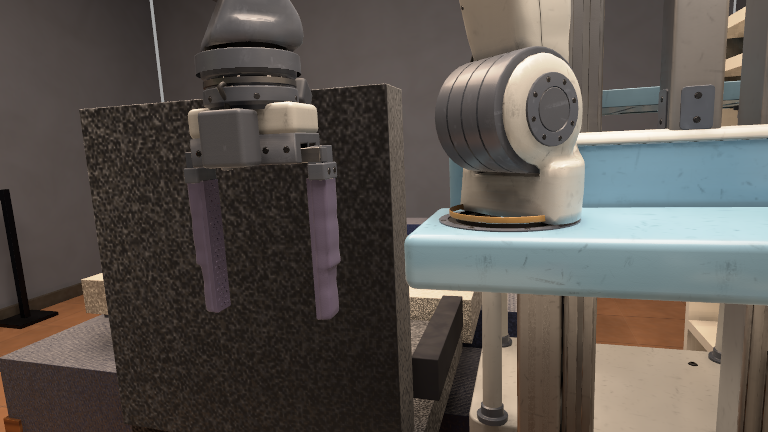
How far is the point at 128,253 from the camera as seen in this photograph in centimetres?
86.0

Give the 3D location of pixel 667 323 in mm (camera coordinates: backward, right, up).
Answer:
(-2645, 1613, -612)

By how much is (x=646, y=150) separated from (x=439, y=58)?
356.4 centimetres

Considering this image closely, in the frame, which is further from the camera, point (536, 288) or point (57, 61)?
point (57, 61)

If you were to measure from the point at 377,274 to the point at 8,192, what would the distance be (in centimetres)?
338.1

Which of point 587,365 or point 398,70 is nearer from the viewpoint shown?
point 587,365

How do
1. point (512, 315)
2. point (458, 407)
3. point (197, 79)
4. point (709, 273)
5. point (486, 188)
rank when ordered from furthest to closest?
point (197, 79)
point (512, 315)
point (458, 407)
point (486, 188)
point (709, 273)

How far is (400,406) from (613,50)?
11.643 ft

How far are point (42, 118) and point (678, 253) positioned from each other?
425.7cm

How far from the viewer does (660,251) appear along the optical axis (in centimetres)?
34.3

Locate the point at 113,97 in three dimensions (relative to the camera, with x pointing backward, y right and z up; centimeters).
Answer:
(-408.3, -237.5, 104.0)

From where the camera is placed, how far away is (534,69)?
380mm

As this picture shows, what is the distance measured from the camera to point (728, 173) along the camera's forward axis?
18.73 inches

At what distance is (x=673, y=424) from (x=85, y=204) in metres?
4.263

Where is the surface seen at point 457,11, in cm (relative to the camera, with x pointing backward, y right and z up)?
(-373.6, 59.0, 164.3)

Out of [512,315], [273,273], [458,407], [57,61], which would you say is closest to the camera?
[273,273]

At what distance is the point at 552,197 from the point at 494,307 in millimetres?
400

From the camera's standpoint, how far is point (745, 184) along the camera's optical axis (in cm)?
47.3

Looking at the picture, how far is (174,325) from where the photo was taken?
2.811ft

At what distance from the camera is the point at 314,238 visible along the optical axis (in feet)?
1.039

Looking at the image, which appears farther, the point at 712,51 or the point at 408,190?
the point at 408,190

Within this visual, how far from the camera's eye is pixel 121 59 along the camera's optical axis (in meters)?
4.164

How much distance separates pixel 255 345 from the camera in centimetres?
81.2
